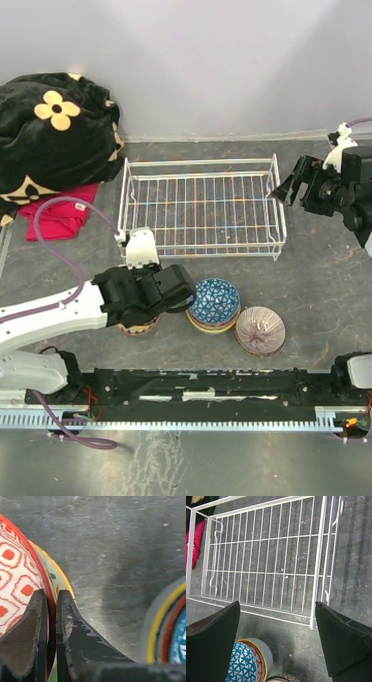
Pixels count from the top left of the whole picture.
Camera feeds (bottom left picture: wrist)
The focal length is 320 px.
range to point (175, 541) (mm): 296
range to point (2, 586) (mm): 169
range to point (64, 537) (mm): 278
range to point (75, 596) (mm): 285
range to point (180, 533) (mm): 296
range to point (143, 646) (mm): 249
